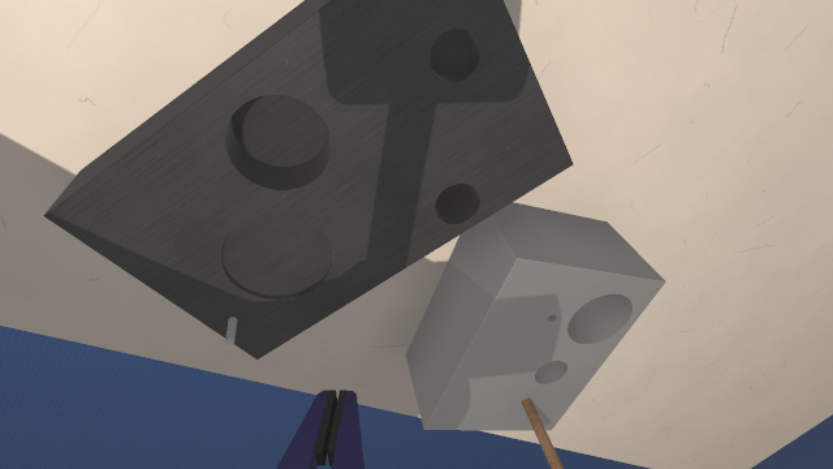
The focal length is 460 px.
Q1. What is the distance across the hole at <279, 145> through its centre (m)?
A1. 0.04

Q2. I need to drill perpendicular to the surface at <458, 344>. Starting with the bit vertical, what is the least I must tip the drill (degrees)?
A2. 90

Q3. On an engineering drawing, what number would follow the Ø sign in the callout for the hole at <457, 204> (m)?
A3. 0.02

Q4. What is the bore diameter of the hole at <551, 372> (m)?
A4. 0.02

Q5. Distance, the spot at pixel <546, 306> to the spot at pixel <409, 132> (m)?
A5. 0.12

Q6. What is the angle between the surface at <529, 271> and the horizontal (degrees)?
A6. 0

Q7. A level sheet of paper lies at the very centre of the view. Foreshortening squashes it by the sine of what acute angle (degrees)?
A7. 53

